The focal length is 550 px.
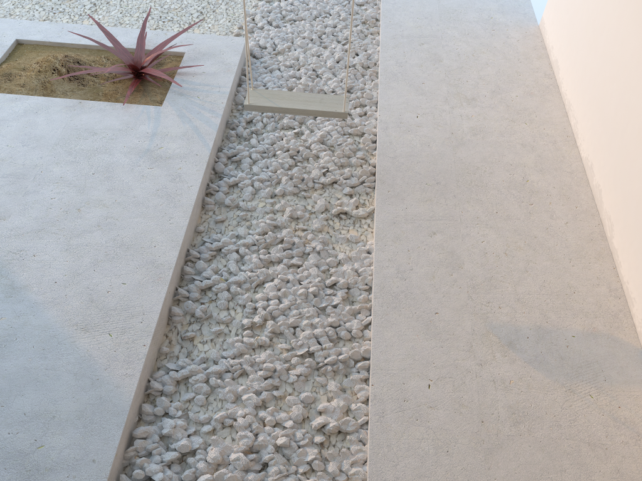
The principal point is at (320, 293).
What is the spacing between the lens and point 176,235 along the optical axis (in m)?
2.40

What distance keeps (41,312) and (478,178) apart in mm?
2090

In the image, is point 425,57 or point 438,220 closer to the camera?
point 438,220

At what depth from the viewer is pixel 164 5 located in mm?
3853

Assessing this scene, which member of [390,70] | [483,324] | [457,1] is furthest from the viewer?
[457,1]

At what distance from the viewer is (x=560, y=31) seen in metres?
3.37

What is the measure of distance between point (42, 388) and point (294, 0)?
10.4 ft

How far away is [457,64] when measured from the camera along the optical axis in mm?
3439

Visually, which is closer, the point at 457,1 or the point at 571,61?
the point at 571,61

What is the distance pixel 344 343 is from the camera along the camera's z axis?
223 cm

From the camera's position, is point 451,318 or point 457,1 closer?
point 451,318

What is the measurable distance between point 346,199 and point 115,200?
1.08 metres

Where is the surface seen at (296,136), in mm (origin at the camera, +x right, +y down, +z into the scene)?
(-132, -857, 3026)

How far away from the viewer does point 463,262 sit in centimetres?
245

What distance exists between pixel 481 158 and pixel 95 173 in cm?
193

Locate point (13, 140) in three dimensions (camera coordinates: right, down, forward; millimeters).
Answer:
(-1522, -754, 2739)

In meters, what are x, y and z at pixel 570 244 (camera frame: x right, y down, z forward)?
(1.14, -0.22, 2.54)

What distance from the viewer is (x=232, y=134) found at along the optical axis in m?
2.96

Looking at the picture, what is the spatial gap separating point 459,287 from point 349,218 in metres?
0.64

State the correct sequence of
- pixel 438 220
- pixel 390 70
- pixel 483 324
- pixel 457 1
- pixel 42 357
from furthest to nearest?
pixel 457 1 > pixel 390 70 > pixel 438 220 > pixel 483 324 > pixel 42 357

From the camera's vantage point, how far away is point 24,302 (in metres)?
2.16

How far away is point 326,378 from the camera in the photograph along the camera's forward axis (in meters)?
2.13

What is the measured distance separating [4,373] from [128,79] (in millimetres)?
1903
